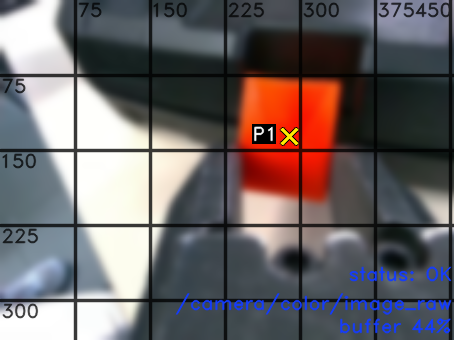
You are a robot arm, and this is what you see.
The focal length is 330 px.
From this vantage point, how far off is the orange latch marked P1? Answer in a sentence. By my estimate, the orange latch marked P1 is 10.1 centimetres from the camera.
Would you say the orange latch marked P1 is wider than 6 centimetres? Nope.
